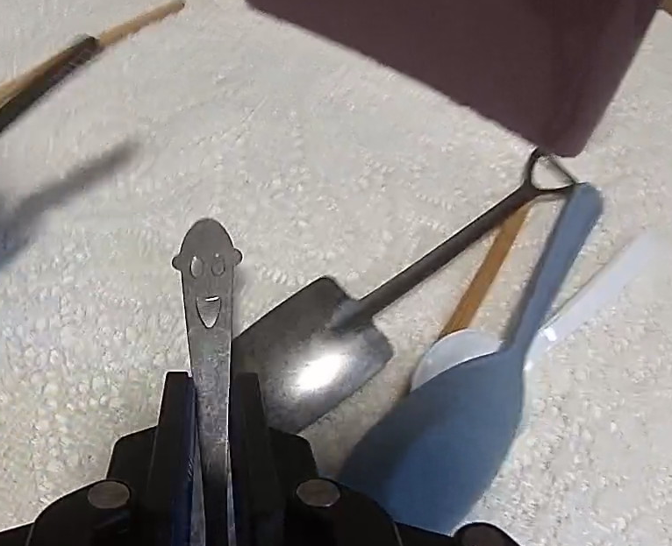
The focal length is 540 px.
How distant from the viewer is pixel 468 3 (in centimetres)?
18.2

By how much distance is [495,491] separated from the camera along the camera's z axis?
0.435ft

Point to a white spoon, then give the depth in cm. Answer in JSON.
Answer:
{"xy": [599, 286], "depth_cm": 17.4}

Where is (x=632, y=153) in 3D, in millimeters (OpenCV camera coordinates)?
(141, -51, 219)

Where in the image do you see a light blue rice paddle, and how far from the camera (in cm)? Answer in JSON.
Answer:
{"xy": [468, 426], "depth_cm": 12.3}

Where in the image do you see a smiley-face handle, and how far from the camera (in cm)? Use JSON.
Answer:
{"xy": [209, 286], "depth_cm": 14.5}

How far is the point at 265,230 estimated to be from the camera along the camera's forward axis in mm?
167

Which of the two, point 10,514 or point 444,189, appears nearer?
point 10,514

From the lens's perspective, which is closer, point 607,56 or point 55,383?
point 55,383

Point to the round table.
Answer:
(652, 531)

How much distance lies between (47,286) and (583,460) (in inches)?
6.61

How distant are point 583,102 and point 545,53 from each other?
0.98 inches

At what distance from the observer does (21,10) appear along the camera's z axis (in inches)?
8.93

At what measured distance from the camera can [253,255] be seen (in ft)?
0.53

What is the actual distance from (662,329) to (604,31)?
104mm

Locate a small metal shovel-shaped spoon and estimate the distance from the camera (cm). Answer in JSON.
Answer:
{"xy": [327, 347], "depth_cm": 14.8}

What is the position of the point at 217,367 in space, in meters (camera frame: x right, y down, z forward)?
(-0.029, 0.024, 0.132)

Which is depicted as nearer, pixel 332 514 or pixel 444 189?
pixel 332 514

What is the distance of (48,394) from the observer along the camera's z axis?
0.418ft

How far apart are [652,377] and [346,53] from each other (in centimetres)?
18.0

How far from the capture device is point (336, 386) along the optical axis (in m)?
0.14

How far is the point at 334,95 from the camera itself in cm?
20.9
